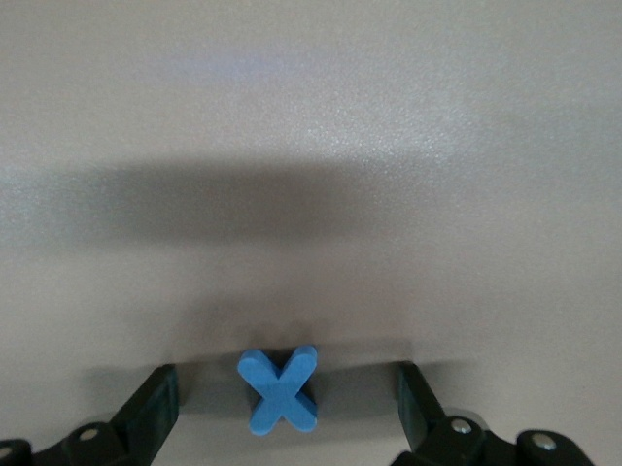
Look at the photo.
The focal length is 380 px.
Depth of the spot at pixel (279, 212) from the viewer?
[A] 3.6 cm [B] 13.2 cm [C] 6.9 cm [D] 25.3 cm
B
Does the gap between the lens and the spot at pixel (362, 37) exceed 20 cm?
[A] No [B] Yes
A
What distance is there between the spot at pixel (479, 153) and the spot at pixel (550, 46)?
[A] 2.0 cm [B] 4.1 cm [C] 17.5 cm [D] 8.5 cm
B
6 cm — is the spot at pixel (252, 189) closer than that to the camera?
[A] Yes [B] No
B
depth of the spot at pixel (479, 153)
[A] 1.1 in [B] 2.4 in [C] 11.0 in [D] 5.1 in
D
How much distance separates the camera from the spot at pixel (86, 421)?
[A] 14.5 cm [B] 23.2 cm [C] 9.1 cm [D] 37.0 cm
A
